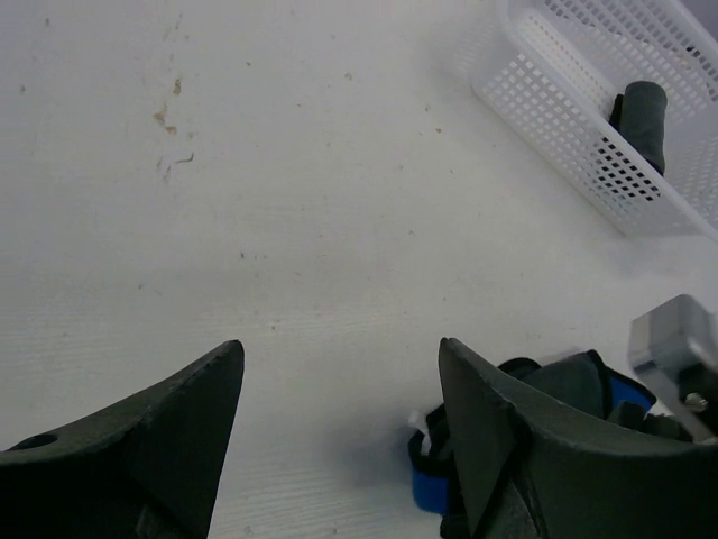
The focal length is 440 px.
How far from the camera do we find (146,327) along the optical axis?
313 mm

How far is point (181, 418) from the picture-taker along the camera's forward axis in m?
0.096

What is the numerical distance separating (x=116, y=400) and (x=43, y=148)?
0.190 meters

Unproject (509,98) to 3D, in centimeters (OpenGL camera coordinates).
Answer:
(15.1, 18.4, -45.7)

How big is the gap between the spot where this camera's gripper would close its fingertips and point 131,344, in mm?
225

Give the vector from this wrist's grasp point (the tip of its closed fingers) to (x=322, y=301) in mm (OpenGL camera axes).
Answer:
(-28, 1, -219)

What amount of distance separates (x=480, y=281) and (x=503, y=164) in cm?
14.3

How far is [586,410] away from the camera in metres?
0.408

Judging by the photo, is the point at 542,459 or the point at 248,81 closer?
the point at 542,459

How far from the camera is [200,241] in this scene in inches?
13.45

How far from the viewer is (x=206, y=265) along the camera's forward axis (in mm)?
339

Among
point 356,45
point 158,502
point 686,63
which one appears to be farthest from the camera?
point 686,63

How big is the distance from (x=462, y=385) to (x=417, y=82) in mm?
421

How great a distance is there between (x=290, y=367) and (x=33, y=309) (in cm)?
17.9

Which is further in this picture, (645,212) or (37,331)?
(645,212)

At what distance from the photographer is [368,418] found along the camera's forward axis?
0.358 meters

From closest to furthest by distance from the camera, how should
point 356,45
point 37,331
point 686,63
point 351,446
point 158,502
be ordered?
1. point 158,502
2. point 37,331
3. point 351,446
4. point 356,45
5. point 686,63

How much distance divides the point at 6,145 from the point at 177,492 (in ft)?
1.095

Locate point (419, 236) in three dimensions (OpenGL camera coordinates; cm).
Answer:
(5.0, 3.5, -41.9)

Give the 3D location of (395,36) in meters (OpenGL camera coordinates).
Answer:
(0.032, 0.257, -0.472)

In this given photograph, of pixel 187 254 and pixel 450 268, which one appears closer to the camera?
pixel 187 254

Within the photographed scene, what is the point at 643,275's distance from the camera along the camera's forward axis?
1.736ft

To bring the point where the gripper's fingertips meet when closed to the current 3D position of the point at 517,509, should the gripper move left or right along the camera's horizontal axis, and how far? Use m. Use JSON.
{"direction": "right", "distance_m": 0.036}

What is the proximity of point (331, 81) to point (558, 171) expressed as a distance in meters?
0.283

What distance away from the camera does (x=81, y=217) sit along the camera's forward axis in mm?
314

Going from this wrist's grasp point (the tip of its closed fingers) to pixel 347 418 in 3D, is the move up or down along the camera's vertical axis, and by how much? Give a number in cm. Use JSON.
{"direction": "down", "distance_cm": 9.2}

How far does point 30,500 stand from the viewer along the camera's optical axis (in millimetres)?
52
